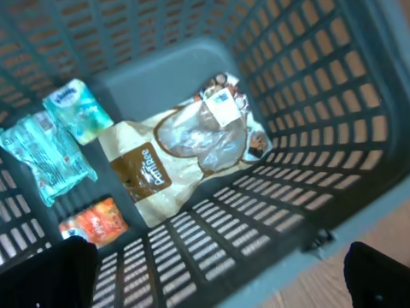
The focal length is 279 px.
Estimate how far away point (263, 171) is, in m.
0.417
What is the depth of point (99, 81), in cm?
39.4
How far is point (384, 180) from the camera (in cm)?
23.7
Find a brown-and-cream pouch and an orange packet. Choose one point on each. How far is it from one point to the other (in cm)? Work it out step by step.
Brown-and-cream pouch: at (174, 154), depth ≈ 39.6 cm
Orange packet: at (94, 224), depth ≈ 36.7 cm
Difference in the image plane ≈ 13.8 cm
Depth difference = 39.6 - 36.7 = 2.9 cm
Straight-line distance = sqrt(difference in the image plane^2 + depth difference^2) = sqrt(13.8^2 + 2.9^2) = 14.1 cm
